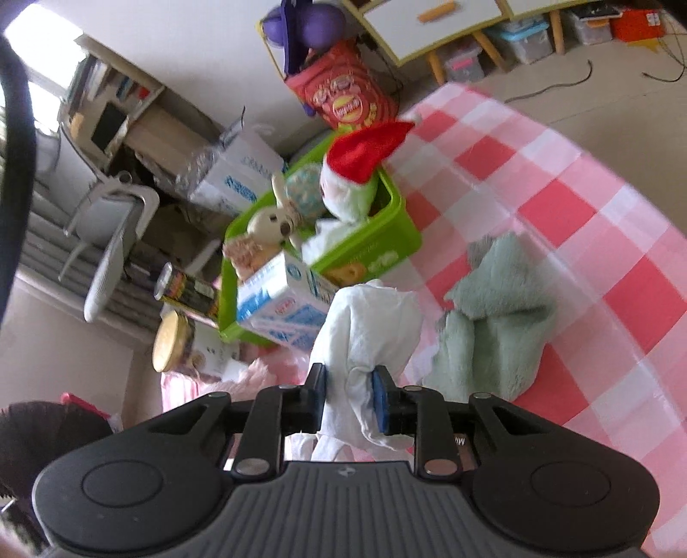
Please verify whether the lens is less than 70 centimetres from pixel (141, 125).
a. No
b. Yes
a. No
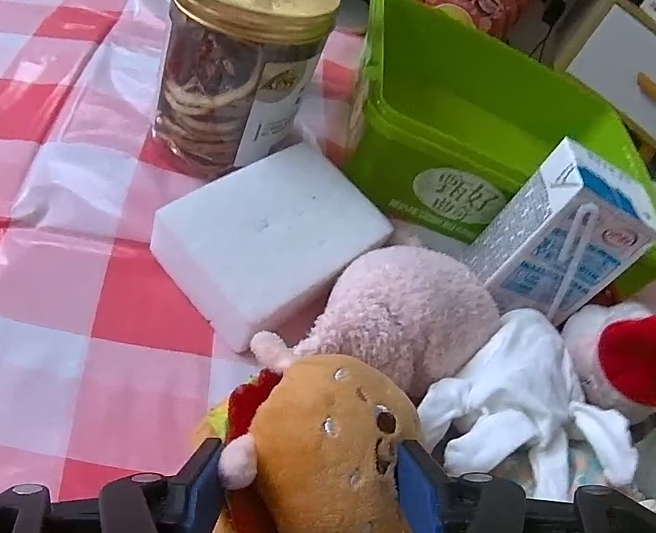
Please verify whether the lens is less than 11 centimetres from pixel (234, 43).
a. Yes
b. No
b. No
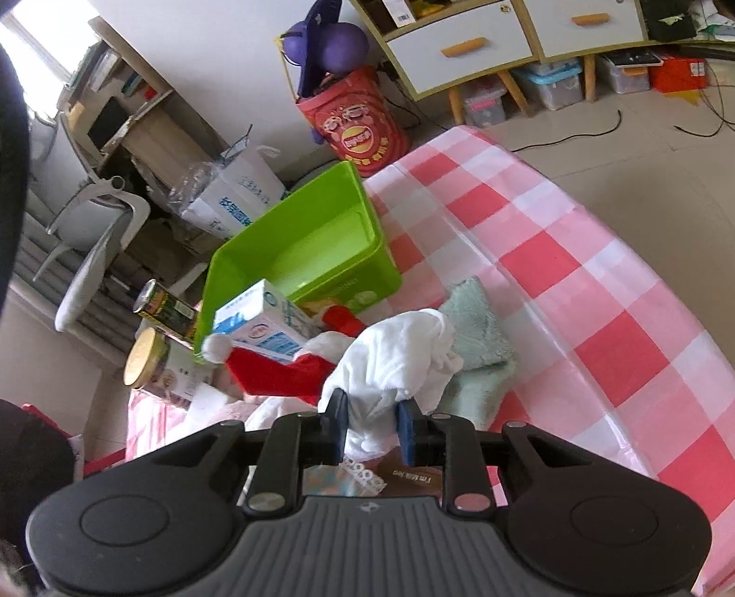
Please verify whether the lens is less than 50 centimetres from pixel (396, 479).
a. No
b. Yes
b. Yes
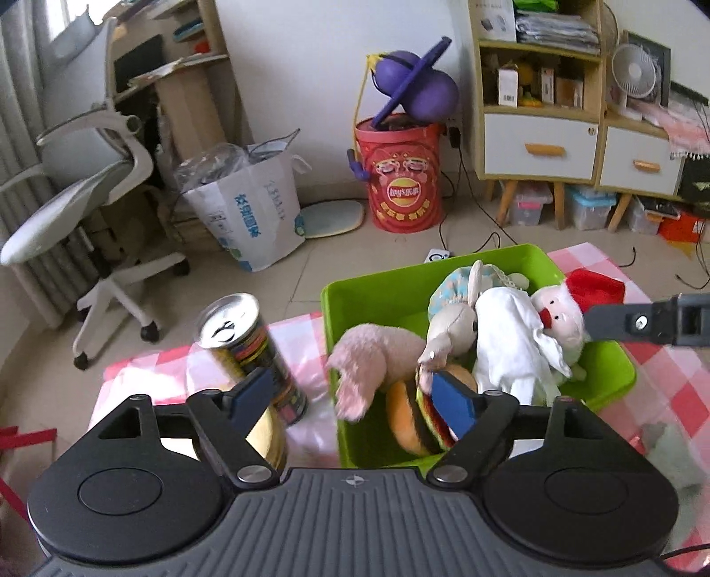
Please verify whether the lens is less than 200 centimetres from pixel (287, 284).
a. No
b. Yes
b. Yes
